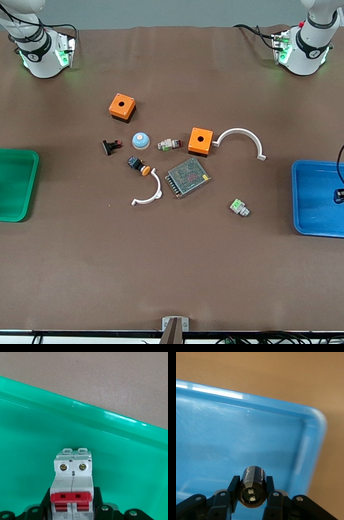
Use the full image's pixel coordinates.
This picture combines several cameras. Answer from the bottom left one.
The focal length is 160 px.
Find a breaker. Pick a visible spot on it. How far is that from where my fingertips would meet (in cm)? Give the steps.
Where the fingertips would meet: at (73, 495), depth ≈ 16.4 cm
Breaker: at (73, 497), depth ≈ 13.3 cm
Ahead = object depth - fingertip depth = 13.3 - 16.4 = -3.1 cm
Right of the fingertips ≈ 0.2 cm
Down from the fingertips ≈ -1.0 cm
Total distance = √(ahead² + right² + down²) = √((-3.1)² + 0.2² + (-1.0)²) = 3.3 cm
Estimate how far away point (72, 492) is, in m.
0.138
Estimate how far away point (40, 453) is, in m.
0.195
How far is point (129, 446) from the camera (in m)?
0.193
